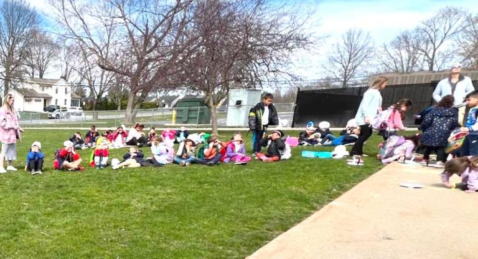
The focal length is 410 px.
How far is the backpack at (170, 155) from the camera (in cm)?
962.5
